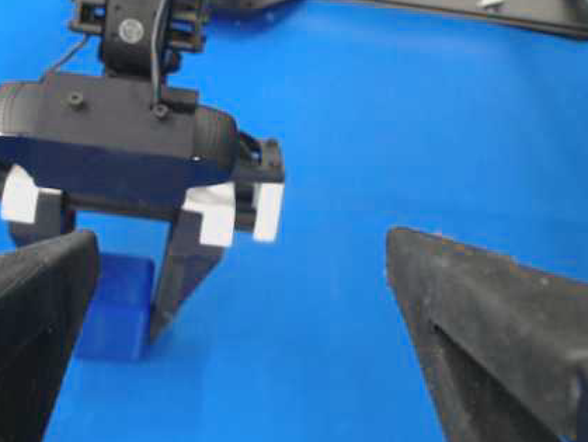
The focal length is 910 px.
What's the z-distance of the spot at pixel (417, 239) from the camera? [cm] 14.2 cm
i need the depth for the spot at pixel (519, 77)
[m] 0.735 m
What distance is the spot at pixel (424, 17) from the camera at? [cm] 77.1 cm
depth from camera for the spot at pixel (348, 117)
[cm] 65.7 cm
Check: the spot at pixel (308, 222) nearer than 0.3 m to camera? no
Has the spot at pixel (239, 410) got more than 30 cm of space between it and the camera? yes
